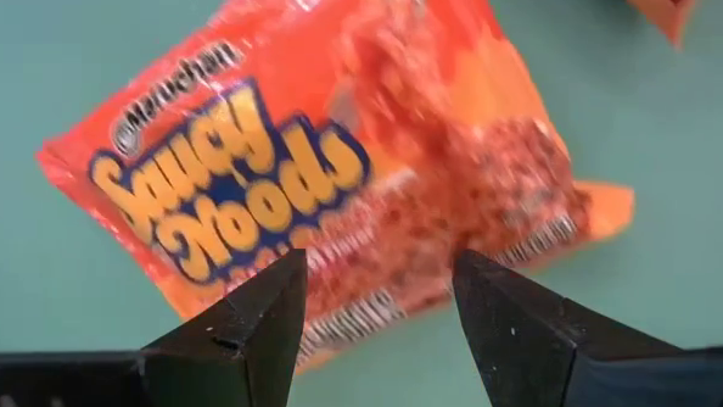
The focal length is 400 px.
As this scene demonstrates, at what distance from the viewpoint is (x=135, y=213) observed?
123mm

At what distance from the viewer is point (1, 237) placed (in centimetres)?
18.7

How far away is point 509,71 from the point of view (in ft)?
0.363

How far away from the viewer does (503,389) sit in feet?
0.268

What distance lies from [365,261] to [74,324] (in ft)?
0.552

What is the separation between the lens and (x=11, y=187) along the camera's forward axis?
178mm

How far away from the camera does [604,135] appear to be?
129mm

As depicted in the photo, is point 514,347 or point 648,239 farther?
point 648,239

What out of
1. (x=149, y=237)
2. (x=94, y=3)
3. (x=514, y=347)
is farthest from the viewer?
(x=94, y=3)

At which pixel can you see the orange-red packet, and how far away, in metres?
(319, 193), 0.110 metres

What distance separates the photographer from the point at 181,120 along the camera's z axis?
112 millimetres

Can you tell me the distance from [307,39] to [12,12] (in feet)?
0.464

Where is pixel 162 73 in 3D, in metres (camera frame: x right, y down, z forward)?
(-0.057, -0.037, 0.112)

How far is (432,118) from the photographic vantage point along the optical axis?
103mm

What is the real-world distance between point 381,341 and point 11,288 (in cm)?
18.6

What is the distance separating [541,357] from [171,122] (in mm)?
108

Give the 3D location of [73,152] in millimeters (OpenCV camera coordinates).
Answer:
(-91, -16, 124)

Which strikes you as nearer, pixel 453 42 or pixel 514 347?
pixel 514 347
